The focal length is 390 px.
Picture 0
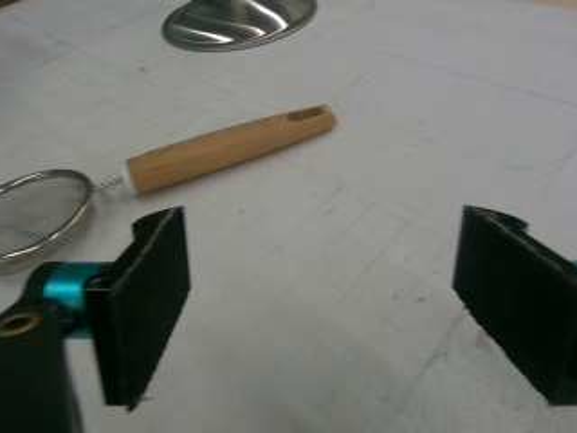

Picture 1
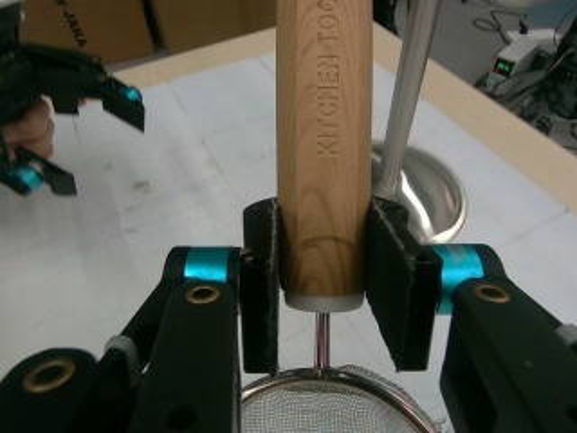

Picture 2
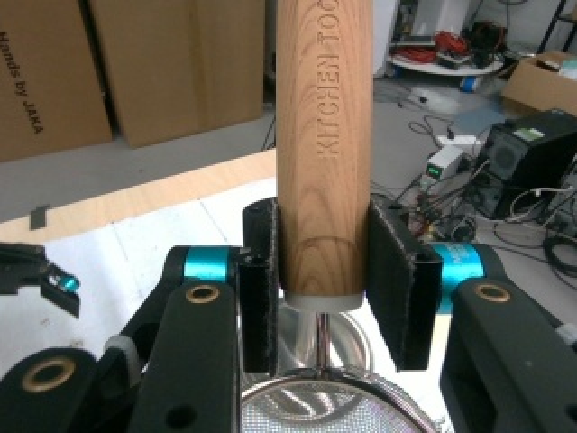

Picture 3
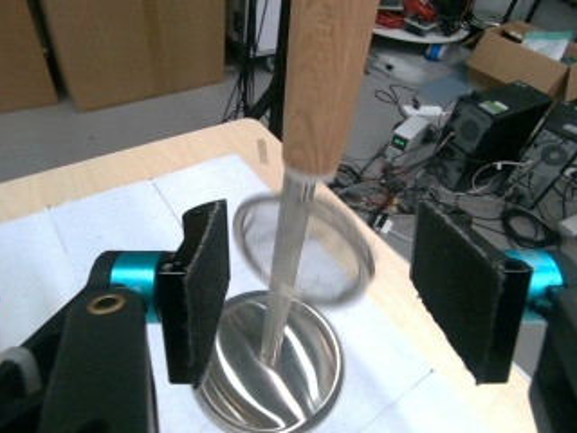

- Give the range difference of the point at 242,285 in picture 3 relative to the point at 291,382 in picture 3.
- 3 inches
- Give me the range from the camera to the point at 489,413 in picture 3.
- 14 inches
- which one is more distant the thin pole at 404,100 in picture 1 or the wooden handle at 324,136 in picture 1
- the thin pole
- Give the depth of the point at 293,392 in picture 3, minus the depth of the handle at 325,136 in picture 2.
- 10 inches
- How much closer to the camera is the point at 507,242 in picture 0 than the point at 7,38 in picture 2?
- 54 inches
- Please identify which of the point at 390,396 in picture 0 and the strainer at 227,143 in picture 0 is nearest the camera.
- the point at 390,396 in picture 0
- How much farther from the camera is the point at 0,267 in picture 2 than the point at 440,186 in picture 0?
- 5 inches
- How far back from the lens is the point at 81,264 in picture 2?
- 19 inches
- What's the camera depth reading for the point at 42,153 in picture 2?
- 70 inches
